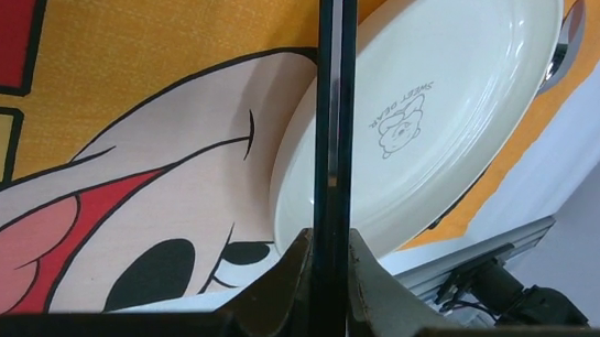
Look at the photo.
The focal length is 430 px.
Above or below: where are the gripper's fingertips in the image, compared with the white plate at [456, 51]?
below

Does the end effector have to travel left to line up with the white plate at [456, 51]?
no

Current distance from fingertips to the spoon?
269 millimetres

